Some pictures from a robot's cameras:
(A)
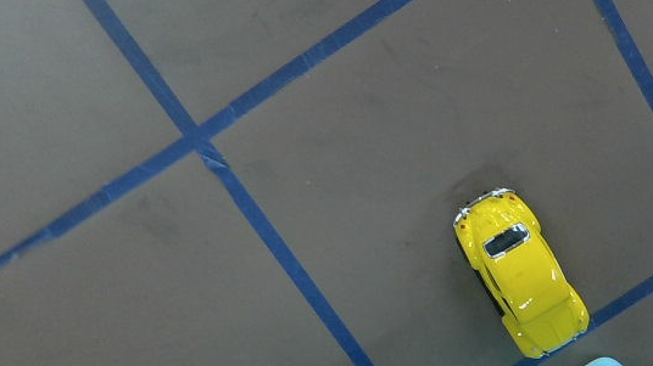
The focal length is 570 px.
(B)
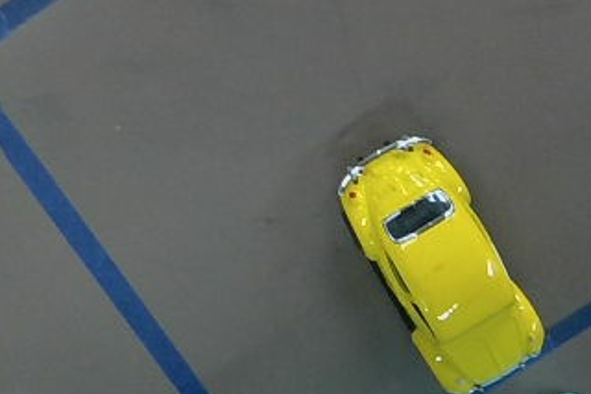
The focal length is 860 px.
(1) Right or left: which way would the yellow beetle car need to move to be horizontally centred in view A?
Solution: left
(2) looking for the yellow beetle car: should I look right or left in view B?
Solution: right
